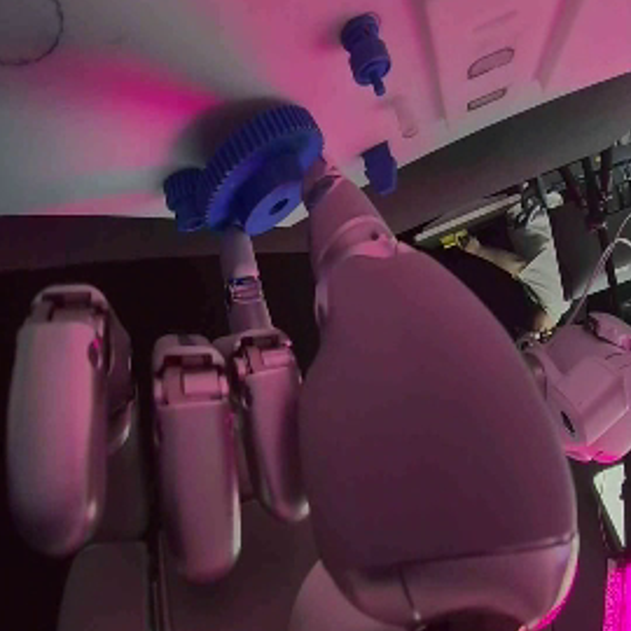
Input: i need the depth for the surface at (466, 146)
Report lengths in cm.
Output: 24.1 centimeters
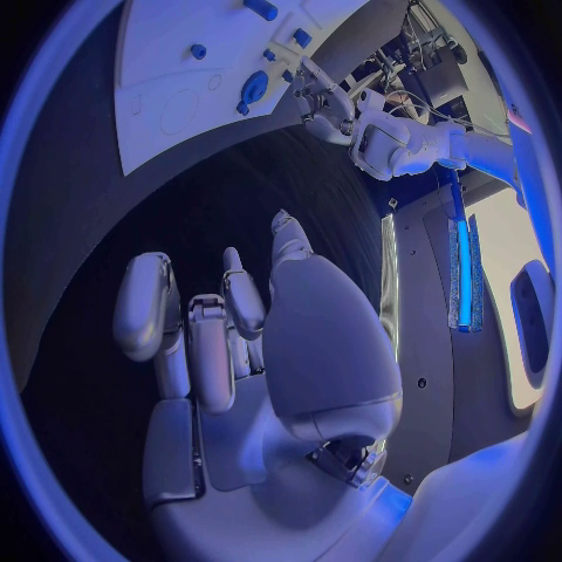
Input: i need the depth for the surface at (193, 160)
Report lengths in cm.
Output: 27.6 centimeters
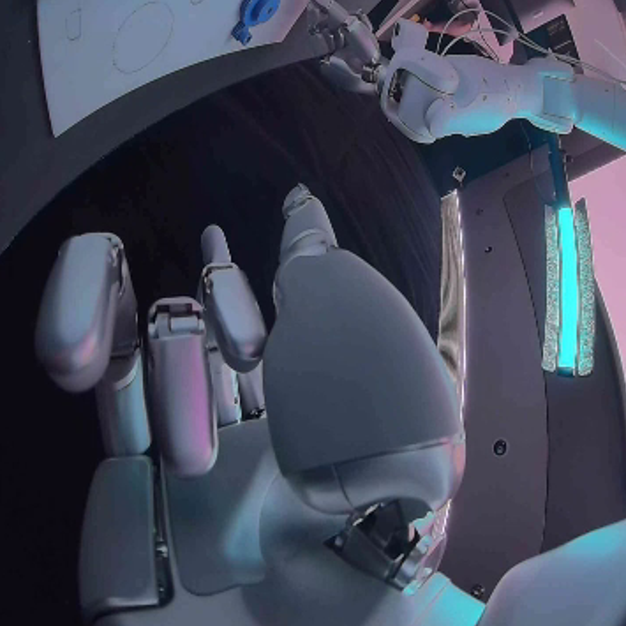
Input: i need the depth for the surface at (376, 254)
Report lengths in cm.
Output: 114.1 centimeters
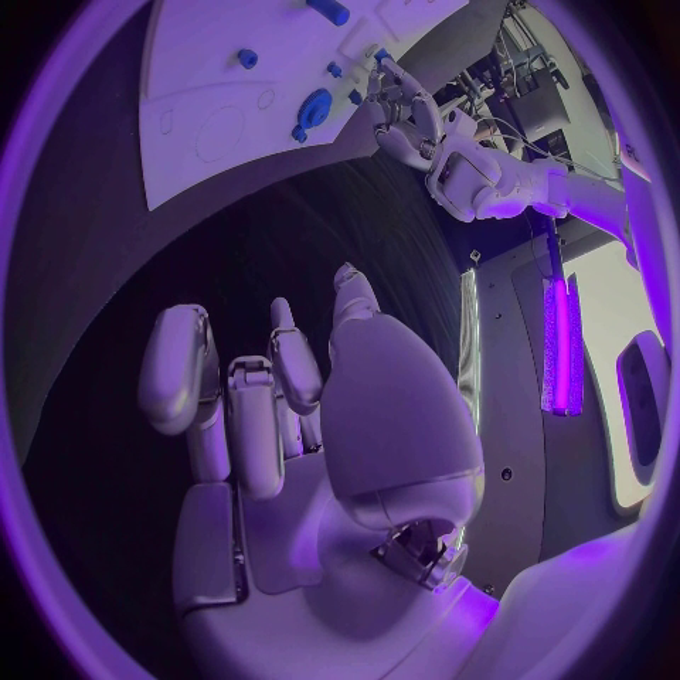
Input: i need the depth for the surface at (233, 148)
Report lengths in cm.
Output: 17.2 centimeters
